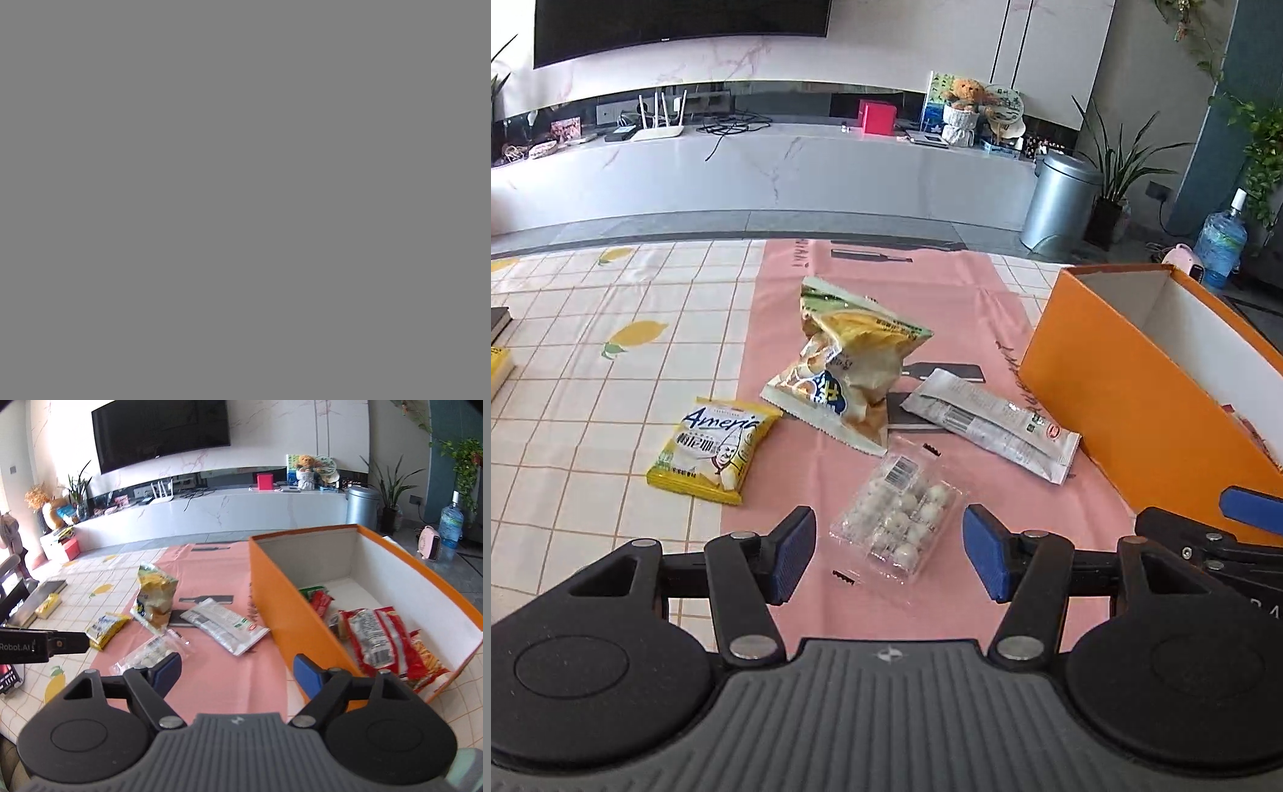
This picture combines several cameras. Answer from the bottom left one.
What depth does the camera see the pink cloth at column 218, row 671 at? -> Approximately 0.280 meters.
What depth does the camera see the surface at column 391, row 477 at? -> Approximately 1.466 meters.
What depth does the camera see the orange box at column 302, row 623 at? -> Approximately 0.204 meters.
